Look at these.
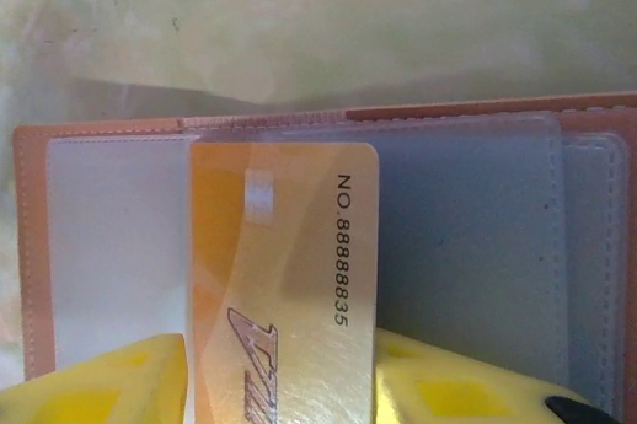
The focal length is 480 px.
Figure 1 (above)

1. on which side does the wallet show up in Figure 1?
right
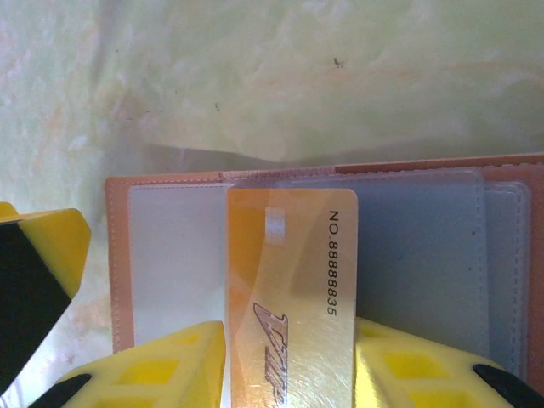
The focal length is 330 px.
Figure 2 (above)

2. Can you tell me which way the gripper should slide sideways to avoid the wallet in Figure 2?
left
